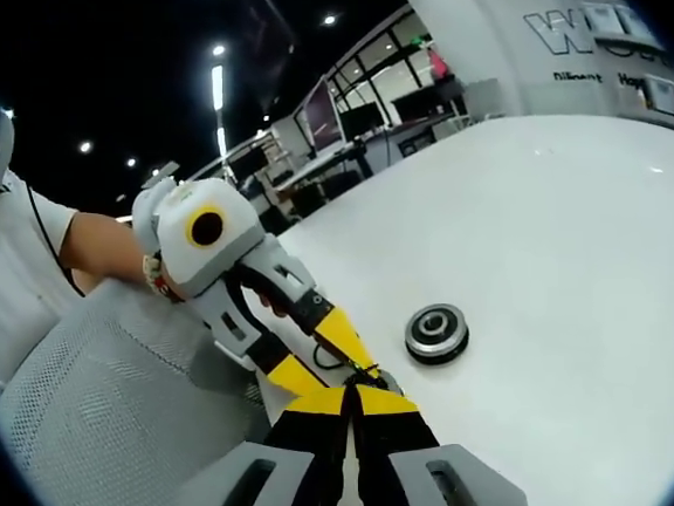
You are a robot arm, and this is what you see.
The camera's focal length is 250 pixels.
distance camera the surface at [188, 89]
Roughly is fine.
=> 2.25 m
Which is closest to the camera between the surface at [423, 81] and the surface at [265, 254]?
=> The surface at [265, 254]
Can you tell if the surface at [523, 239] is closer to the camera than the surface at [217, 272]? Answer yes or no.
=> No
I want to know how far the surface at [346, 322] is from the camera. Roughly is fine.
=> 0.15 m
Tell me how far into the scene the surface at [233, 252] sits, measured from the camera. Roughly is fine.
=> 0.16 m
